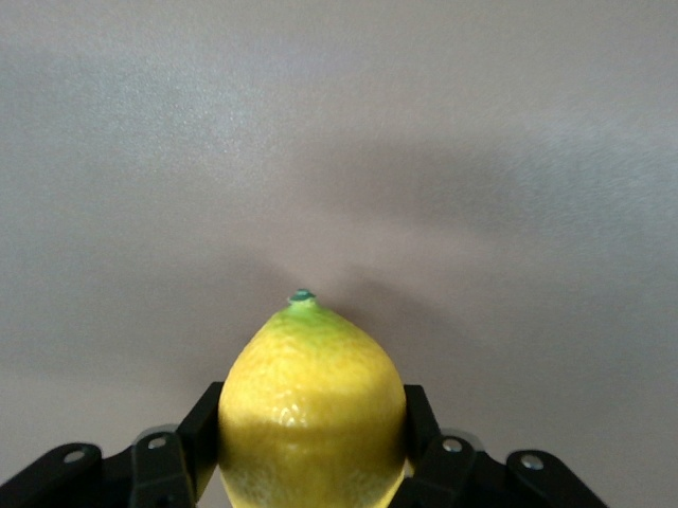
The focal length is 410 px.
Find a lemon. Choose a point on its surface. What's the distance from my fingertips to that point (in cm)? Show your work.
Where the fingertips would meet: at (316, 413), depth ≈ 16.4 cm
Lemon: at (311, 402), depth ≈ 11.4 cm
Ahead = object depth - fingertip depth = 11.4 - 16.4 = -5.0 cm
Right of the fingertips ≈ 0.2 cm
Down from the fingertips ≈ -2.2 cm
Straight-line distance = √(ahead² + right² + down²) = √((-5.0)² + 0.2² + (-2.2)²) = 5.5 cm
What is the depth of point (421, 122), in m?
0.163
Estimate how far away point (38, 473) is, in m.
0.097
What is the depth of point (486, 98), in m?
0.159
